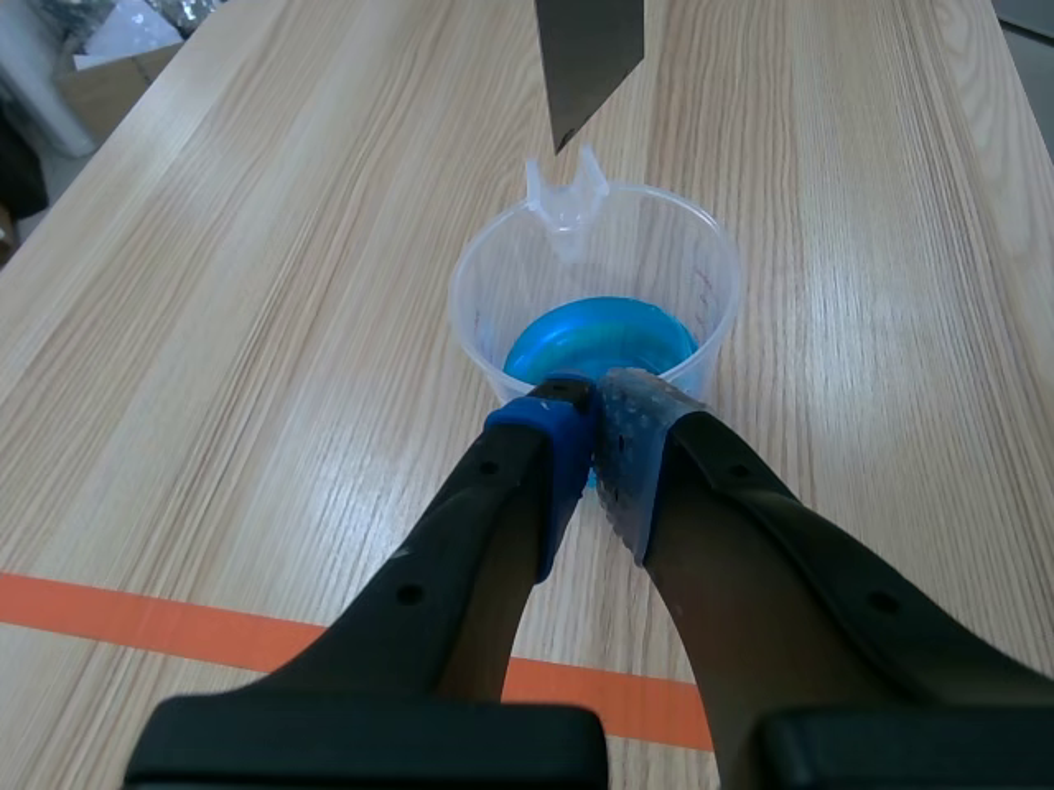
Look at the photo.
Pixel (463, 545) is 16.6 cm above the table.
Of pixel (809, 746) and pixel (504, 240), pixel (504, 240) is lower.
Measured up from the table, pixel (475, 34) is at 0.0 cm.
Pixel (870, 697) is 16.8 cm above the table.
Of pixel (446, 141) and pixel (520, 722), pixel (520, 722) is higher.
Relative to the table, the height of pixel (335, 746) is 19.0 cm.
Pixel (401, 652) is 17.5 cm above the table.
